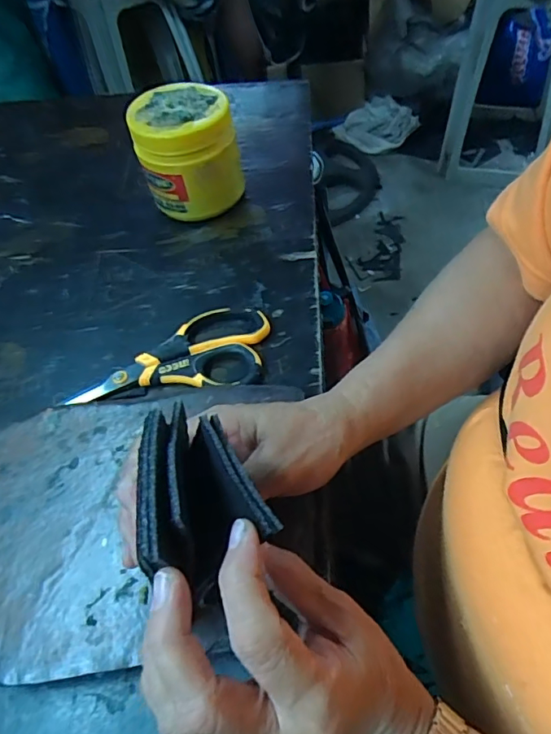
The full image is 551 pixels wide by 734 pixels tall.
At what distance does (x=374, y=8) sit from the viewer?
153.2cm

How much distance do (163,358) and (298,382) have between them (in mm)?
109

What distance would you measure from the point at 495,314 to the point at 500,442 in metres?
0.088

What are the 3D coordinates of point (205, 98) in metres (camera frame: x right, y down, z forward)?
(-0.062, -0.241, 0.459)

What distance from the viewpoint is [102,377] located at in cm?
41.8

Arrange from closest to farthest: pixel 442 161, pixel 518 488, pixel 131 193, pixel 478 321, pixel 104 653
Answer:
pixel 518 488 → pixel 104 653 → pixel 478 321 → pixel 131 193 → pixel 442 161

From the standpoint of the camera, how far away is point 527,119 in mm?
1581

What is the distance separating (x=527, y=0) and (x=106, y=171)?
1120 millimetres

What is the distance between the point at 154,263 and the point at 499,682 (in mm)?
419

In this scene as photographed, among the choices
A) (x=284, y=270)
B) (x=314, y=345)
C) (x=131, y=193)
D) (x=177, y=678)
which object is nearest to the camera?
(x=177, y=678)

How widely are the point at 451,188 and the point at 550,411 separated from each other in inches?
60.08

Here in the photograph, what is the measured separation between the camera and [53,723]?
0.930 ft

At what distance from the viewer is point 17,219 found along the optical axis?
0.553m

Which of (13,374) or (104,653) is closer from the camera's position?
(104,653)

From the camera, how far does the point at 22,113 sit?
0.666 metres

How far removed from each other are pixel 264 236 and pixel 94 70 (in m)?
1.789

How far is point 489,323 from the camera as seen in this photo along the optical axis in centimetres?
33.5

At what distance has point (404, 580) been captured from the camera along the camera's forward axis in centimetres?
94.2

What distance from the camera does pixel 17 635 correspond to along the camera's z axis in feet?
0.966

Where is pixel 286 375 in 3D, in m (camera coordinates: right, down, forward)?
(0.009, 0.007, 0.392)

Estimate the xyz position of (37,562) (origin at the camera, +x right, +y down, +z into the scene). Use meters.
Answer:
(-0.143, 0.119, 0.317)

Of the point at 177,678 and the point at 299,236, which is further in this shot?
the point at 299,236

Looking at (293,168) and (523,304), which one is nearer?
(523,304)
